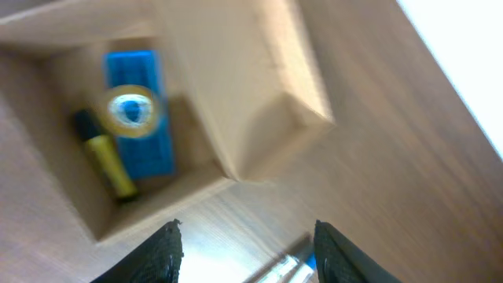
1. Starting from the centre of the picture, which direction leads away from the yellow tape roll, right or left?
Right
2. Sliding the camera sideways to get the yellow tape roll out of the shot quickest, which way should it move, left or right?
Right
